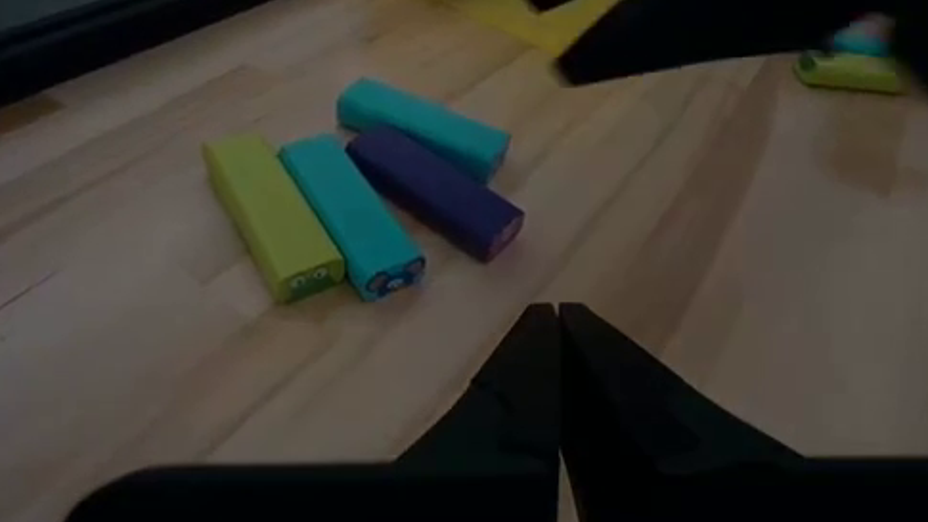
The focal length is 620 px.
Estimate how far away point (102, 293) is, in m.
0.202
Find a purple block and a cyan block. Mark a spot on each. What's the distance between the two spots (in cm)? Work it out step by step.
Purple block: at (423, 182), depth ≈ 24.6 cm
Cyan block: at (469, 142), depth ≈ 26.8 cm
Difference in the image plane ≈ 2.5 cm
Depth difference = 26.8 − 24.6 = 2.2 cm
Total distance = √(difference in the image plane² + depth difference²) = √(2.5² + 2.2²) = 3.3 cm
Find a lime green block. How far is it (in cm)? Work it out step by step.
Location: (299, 262)
Edges: (241, 230), (301, 197)
Span in the image = √((301 − 241)² + (230 − 197)²) = 68 px
Real span ≈ 2.4 cm
Distance = focal length × real span / span in the image = 620 × 2.4 / 68 = 21.9 cm
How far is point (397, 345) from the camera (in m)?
0.208
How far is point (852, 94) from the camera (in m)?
0.392
